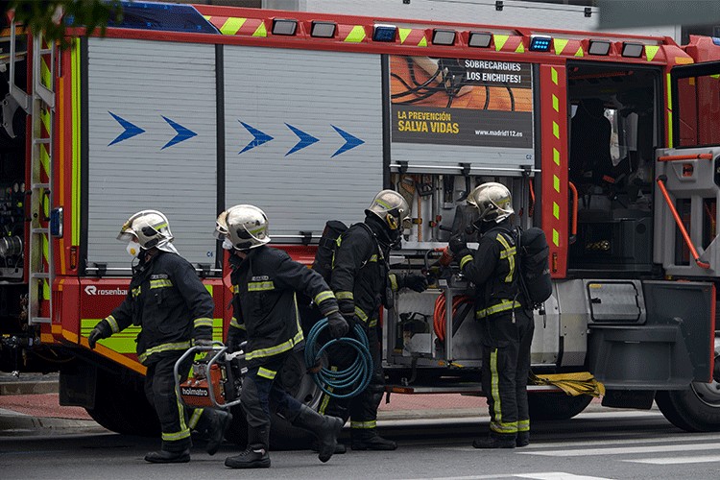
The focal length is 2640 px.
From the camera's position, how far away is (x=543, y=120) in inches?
796

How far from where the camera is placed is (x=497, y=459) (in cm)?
1741

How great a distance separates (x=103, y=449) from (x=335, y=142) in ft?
9.47

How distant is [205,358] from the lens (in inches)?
668

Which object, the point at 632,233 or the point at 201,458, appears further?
the point at 632,233

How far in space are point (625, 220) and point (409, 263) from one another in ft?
8.55

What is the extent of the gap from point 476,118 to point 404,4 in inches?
280

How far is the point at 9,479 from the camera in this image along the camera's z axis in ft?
51.2

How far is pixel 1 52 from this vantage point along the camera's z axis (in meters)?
18.9

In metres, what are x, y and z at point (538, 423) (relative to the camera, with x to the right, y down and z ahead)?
(1.63, 1.68, 24.16)

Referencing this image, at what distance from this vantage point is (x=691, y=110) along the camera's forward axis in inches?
846

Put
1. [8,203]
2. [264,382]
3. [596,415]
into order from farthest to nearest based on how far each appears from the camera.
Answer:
1. [596,415]
2. [8,203]
3. [264,382]

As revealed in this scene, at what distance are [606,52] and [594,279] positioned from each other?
1.79m

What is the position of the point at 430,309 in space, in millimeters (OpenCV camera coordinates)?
(520, 513, 19437)

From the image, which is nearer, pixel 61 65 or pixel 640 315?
pixel 61 65

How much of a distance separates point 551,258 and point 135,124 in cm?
405

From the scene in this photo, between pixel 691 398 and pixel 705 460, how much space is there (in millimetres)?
4527

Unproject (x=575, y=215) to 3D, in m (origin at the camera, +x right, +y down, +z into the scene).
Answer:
(1.68, -0.19, 20.59)

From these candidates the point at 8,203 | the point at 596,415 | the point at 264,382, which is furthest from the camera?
the point at 596,415

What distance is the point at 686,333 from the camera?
20.6 metres

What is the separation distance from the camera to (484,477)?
1513cm

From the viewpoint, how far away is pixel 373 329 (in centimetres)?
1859

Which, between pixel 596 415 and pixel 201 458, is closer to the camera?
pixel 201 458
